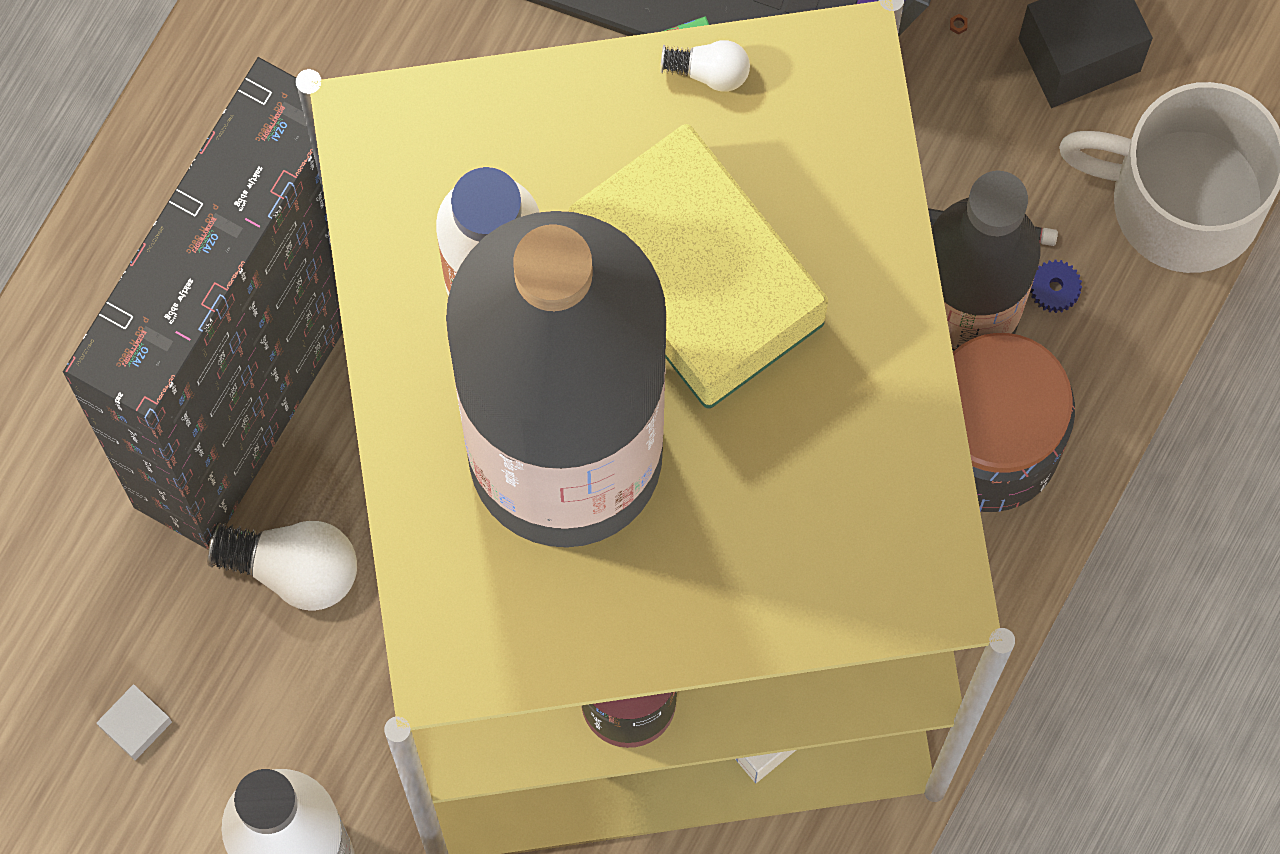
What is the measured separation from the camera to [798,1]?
2408 millimetres

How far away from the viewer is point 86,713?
2.323m

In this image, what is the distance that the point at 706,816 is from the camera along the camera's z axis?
230.2 cm

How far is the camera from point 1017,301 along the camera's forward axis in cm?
225.7

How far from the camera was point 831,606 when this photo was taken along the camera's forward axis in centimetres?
189.2

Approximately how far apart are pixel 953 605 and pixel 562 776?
0.927ft

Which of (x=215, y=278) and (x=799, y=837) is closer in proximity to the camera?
(x=215, y=278)

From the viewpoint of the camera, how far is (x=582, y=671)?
1.885 metres

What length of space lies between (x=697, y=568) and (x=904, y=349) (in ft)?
0.456

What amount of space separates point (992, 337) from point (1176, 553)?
0.870 meters

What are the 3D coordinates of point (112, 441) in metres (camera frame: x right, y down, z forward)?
(-0.271, 0.007, 2.172)

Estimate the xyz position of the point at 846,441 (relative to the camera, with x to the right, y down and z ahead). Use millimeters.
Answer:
(93, 7, 1910)

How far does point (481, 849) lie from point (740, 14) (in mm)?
499

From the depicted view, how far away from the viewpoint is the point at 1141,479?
3117mm

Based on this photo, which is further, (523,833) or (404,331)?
(523,833)

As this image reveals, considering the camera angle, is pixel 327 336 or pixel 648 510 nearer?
pixel 648 510

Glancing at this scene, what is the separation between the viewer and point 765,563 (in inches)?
74.67
